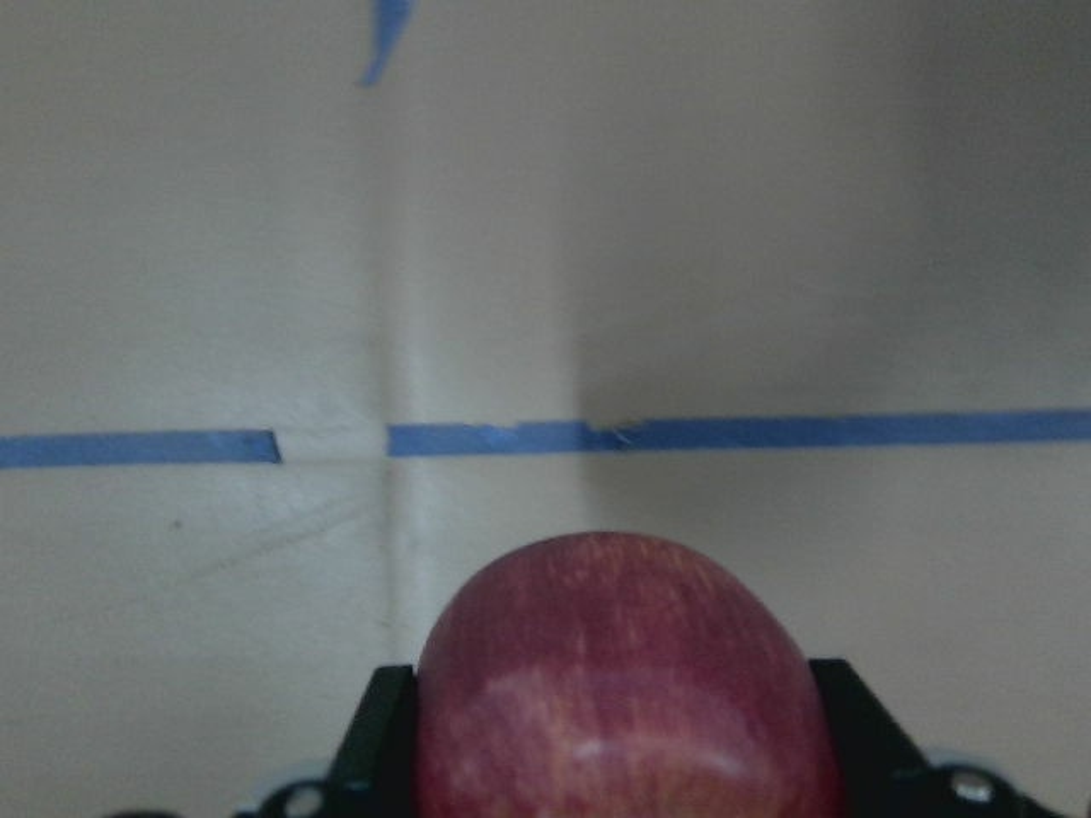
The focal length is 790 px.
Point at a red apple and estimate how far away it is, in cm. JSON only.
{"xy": [607, 677], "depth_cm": 12.2}
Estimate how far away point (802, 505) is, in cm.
24.0
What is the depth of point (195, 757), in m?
0.259
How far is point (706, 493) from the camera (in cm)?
24.0
